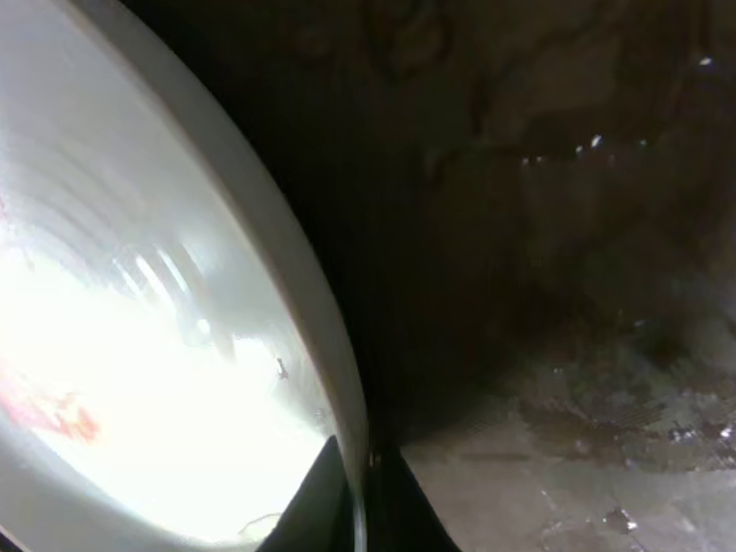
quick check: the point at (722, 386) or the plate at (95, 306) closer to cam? The point at (722, 386) sits closer.
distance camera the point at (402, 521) I'd estimate 6.3 centimetres.
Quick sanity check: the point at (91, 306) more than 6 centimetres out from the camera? Yep
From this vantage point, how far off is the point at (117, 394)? Looks like 15.4 centimetres.
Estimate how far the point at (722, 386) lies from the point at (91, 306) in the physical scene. About 14.2 centimetres apart.
